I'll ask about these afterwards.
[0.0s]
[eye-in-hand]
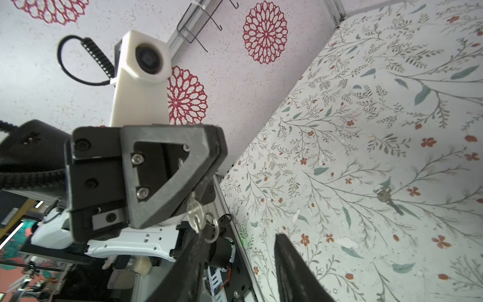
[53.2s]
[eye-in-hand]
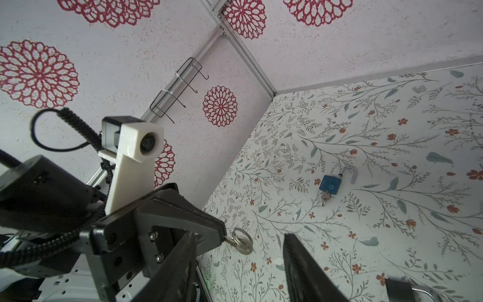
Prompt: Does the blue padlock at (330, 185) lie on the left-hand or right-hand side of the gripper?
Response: right

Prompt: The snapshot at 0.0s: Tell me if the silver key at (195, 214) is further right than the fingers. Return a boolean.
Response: false

